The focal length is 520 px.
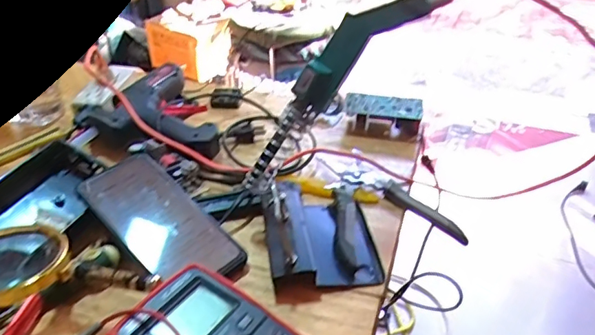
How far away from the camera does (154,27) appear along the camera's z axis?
58.62 inches

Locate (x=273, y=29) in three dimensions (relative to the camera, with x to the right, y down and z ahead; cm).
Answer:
(-6.1, -34.4, 128.4)

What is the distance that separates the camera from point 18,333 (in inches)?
15.31

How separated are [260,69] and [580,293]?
3.043 ft

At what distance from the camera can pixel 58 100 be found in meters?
0.663

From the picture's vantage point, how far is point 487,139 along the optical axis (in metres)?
1.660

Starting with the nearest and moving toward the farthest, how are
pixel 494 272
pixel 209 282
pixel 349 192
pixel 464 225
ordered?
pixel 209 282, pixel 349 192, pixel 494 272, pixel 464 225

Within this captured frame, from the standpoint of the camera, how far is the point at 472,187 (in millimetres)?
1627

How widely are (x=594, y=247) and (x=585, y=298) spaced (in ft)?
0.667

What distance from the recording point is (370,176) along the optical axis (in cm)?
54.9

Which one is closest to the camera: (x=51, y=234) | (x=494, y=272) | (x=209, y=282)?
(x=209, y=282)

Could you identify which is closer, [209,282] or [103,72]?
[209,282]

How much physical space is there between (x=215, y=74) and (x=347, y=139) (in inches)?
38.97

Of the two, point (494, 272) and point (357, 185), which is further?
point (494, 272)

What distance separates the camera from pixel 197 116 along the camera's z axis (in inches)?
26.18

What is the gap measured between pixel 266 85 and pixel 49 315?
1013mm

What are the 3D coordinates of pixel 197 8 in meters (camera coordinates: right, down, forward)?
(-0.314, -0.501, 1.629)

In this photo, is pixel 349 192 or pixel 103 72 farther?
pixel 103 72

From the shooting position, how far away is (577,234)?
133.0 cm

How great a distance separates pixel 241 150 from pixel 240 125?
4.3 centimetres

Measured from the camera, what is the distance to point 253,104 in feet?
2.237

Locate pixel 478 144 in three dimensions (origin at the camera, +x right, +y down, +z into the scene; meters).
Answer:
(0.576, -0.073, 1.644)

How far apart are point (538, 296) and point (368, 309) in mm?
863
